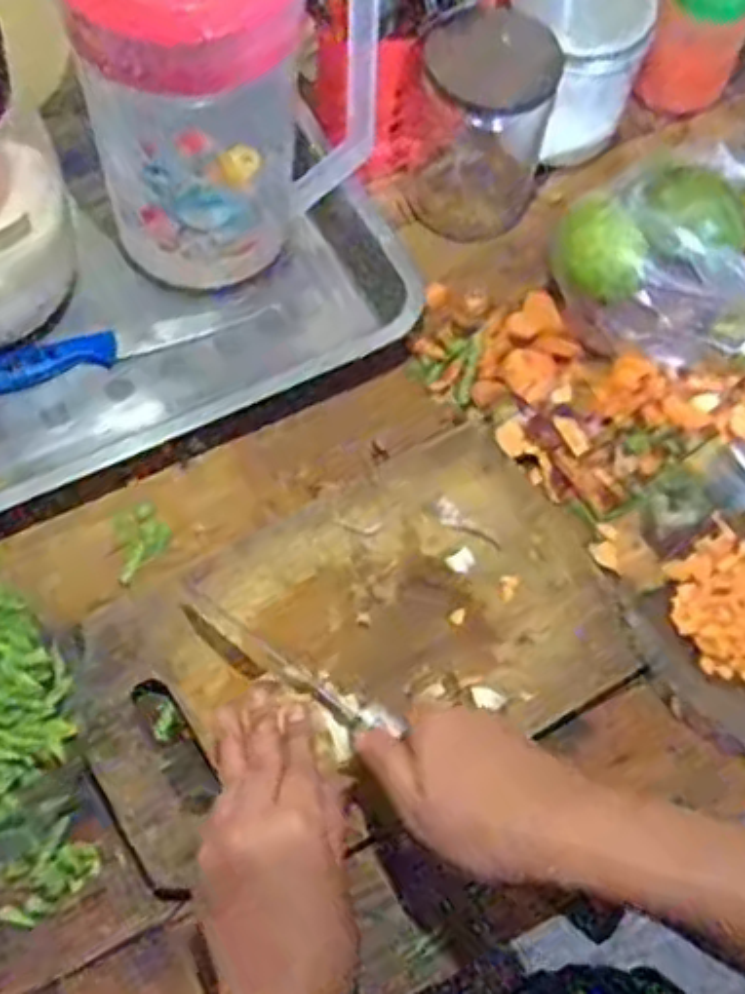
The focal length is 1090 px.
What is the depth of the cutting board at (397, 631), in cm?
60.4
